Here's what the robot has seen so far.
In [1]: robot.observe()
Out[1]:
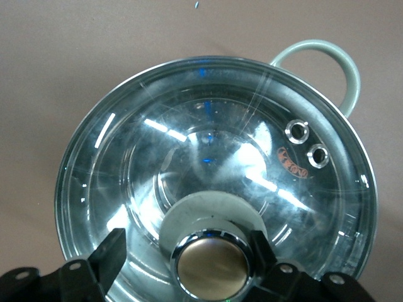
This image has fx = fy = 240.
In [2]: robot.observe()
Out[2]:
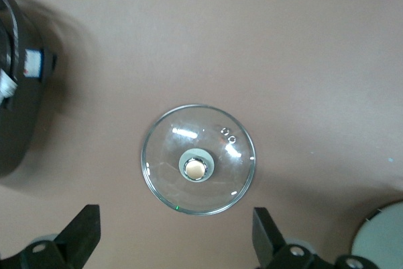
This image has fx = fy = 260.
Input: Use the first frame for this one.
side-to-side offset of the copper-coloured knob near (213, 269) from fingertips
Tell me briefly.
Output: Roughly 0.6 inches right.
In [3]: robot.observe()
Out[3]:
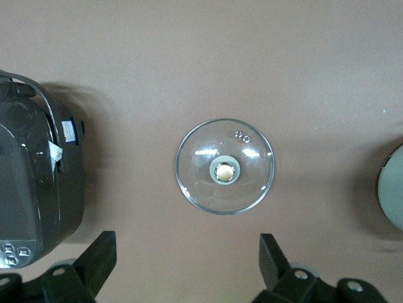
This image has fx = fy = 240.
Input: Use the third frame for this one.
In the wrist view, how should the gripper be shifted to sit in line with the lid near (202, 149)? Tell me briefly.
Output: 0.2 inches right and 1.4 inches up.
